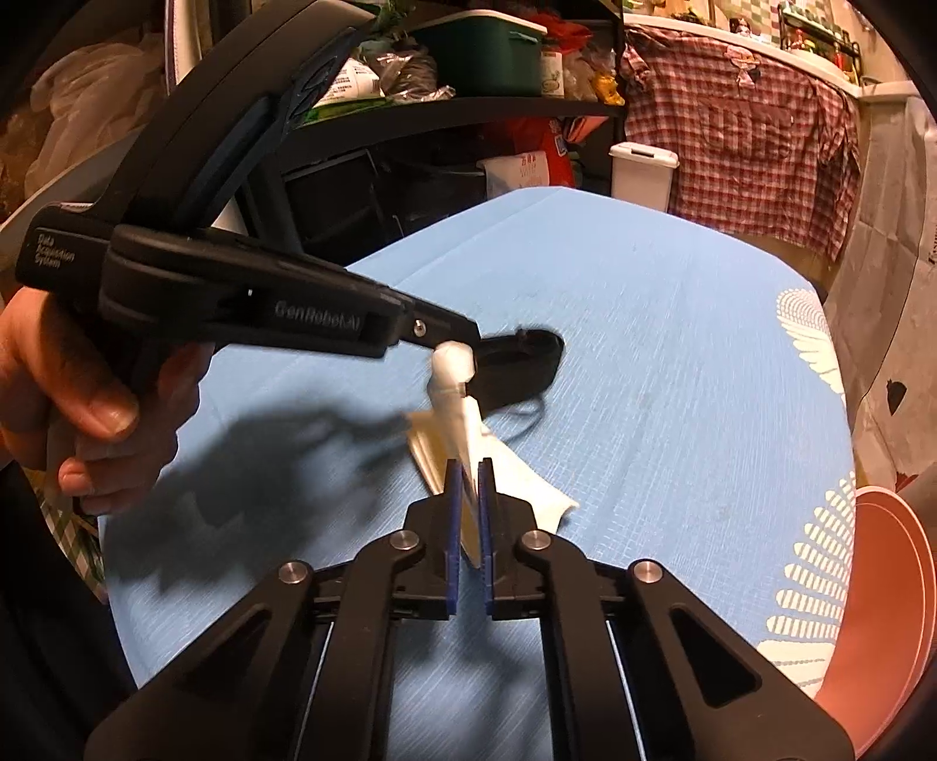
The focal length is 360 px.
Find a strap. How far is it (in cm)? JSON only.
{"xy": [522, 363], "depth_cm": 16.0}
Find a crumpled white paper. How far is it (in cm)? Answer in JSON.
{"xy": [469, 434], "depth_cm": 13.8}
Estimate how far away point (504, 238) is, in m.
0.358
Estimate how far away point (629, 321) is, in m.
0.249
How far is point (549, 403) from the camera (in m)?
0.198
